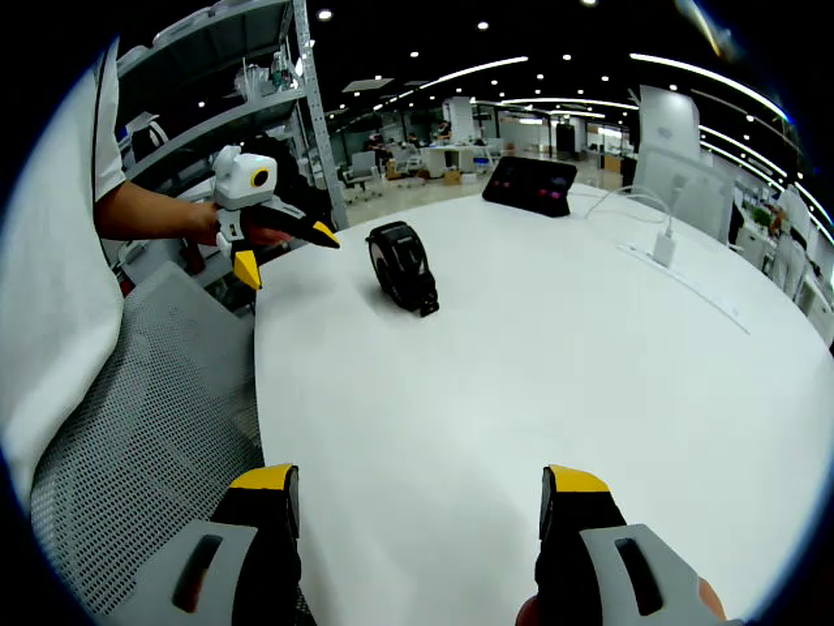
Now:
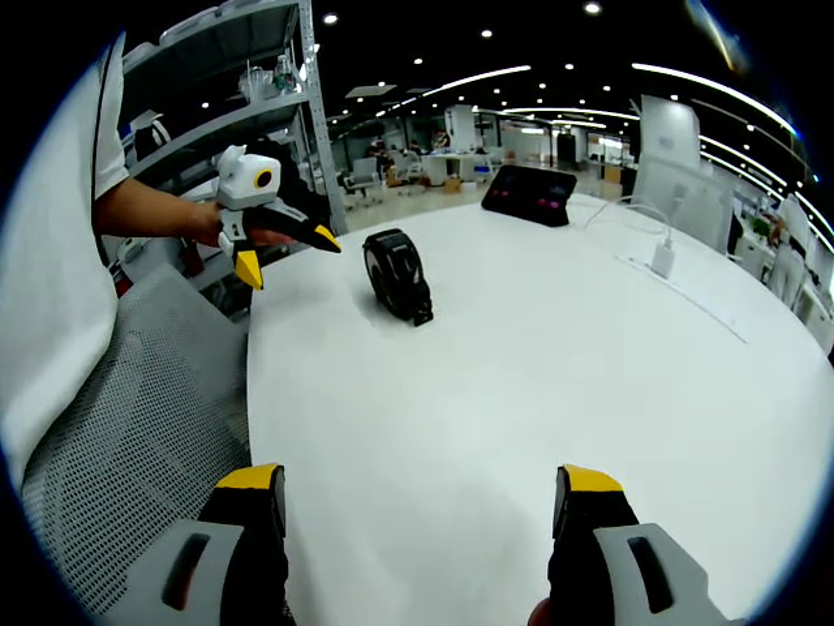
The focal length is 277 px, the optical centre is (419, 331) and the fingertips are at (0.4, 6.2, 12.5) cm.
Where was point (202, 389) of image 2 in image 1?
[210, 385]
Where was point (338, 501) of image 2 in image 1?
[348, 497]
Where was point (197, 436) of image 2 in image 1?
[204, 432]
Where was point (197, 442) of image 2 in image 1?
[204, 439]
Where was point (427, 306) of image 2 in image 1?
[433, 296]
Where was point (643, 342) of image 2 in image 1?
[645, 331]
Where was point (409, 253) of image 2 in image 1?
[414, 245]
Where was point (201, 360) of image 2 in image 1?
[207, 357]
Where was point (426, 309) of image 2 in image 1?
[432, 300]
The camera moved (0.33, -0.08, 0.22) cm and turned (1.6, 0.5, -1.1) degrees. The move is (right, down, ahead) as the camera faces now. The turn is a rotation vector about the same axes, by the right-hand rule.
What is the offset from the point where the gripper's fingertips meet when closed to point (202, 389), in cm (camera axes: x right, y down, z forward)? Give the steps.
Match in image 1: (210, 385)
Lens distortion: too large to triangulate
Estimated depth: about 20.6 cm
Right of the camera: about -21.3 cm
Down from the camera: about 5.7 cm
From the fingertips = (right, down, depth) - fingertips = (-21.3, 5.7, 20.6) - (0.4, 6.2, 12.5) = (-21.7, -0.5, 8.1) cm
If I closed now, would that point be between the fingertips? no
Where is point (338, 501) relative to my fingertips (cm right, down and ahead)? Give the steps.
Match in image 1: (348, 497)
Lens distortion: too large to triangulate
Estimated depth: about 14.5 cm
Right of the camera: about -5.1 cm
Down from the camera: about 10.7 cm
From the fingertips = (right, down, depth) - fingertips = (-5.1, 10.7, 14.5) - (0.4, 6.2, 12.5) = (-5.5, 4.5, 2.0) cm
If I closed now, would that point be between the fingertips? no
